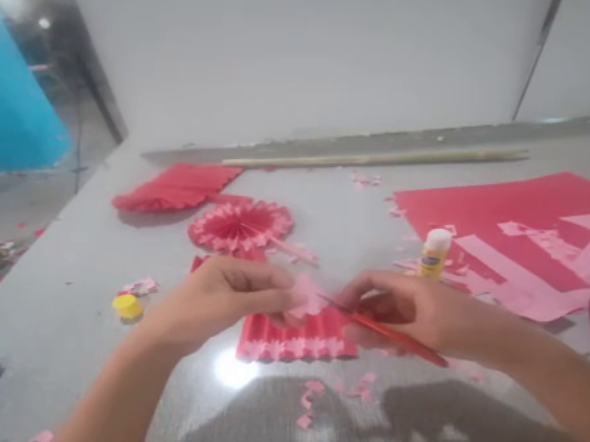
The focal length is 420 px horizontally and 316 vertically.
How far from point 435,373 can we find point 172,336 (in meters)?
0.247

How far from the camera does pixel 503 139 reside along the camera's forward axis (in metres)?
0.883

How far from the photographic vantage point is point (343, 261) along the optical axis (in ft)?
1.746

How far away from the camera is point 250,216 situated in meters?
0.632

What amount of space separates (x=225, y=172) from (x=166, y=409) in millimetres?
582

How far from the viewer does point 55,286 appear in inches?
20.80

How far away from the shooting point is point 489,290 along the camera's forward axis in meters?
0.460

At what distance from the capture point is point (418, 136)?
3.070 feet

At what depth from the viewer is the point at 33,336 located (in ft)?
1.459

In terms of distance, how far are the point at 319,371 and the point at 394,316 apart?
0.114m

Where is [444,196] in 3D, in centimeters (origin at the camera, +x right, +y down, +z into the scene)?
(23.2, -4.7, 67.6)

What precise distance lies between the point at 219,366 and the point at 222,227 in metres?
0.290

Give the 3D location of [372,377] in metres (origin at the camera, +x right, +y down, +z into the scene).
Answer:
(0.070, 0.189, 0.361)

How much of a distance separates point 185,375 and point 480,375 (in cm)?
27.2

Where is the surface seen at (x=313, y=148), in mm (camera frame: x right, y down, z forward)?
(36, -196, 913)

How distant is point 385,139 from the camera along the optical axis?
3.038 feet

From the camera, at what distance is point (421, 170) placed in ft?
2.524
